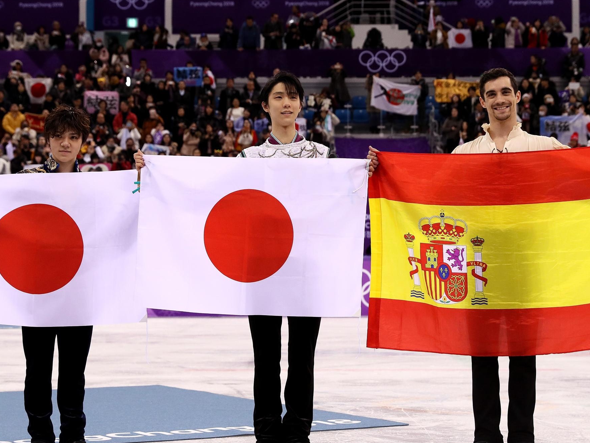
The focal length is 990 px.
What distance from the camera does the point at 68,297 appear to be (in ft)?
18.0

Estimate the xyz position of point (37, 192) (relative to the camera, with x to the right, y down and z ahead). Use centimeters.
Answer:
(-146, -16, 562)

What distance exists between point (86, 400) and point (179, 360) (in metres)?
2.97

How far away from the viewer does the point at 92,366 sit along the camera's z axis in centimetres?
993

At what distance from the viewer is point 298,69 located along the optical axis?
24.3 meters

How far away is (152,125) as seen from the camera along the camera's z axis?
70.2 ft

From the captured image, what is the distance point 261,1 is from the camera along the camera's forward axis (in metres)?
27.1

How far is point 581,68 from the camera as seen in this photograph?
23818 mm

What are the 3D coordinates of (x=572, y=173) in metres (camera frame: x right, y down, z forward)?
(1.53, -0.26, 5.48)

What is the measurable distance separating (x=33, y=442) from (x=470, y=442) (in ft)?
8.35

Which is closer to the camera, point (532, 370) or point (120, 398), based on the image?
point (532, 370)

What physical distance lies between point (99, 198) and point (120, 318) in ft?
2.27

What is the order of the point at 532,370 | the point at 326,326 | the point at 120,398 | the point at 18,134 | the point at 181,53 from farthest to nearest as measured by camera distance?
the point at 181,53 > the point at 18,134 > the point at 326,326 > the point at 120,398 > the point at 532,370

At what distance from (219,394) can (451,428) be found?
226 centimetres

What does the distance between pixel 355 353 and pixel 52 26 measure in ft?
61.6

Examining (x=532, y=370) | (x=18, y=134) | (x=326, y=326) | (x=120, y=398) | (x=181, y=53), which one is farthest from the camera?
(x=181, y=53)

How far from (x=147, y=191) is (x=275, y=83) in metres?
1.00

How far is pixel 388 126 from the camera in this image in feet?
76.9

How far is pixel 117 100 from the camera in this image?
22466 millimetres

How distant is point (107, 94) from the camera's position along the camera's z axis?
2242 centimetres

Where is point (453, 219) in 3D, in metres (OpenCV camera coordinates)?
(0.87, -0.01, 5.48)

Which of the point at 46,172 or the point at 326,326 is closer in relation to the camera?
the point at 46,172

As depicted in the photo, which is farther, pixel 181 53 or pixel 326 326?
pixel 181 53
